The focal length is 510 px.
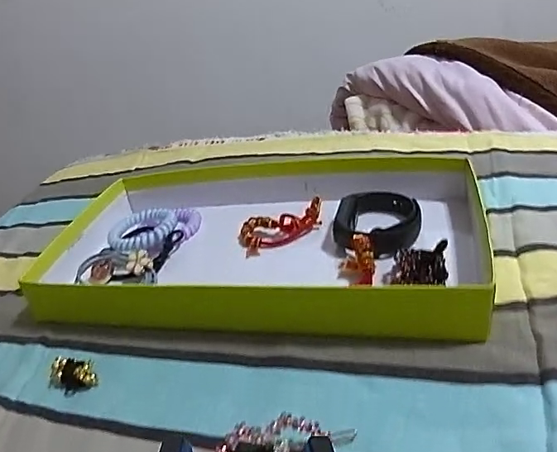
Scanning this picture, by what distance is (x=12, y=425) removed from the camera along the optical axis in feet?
0.765

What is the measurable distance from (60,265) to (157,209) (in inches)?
3.36

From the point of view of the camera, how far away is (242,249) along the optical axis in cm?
33.8

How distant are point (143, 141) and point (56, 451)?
1.257 meters

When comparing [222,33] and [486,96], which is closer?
[486,96]

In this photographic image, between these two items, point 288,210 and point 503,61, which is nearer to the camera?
point 288,210

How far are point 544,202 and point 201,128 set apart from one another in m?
1.190

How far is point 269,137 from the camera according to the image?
1.718ft

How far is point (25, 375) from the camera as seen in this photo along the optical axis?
269 mm

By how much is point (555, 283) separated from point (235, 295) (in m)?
0.178

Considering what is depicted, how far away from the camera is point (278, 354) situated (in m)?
0.251

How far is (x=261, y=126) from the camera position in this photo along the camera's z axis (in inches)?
57.57

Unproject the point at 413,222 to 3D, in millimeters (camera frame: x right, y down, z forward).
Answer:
(83, -4, 306)

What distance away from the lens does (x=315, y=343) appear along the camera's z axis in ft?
0.828

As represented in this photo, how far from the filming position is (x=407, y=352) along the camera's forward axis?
0.774 ft

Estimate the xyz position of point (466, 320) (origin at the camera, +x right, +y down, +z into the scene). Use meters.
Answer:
(0.090, 0.042, 0.229)

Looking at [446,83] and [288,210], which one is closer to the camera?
[288,210]

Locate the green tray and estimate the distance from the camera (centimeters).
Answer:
(263, 308), 25.3 centimeters

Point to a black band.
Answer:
(379, 217)
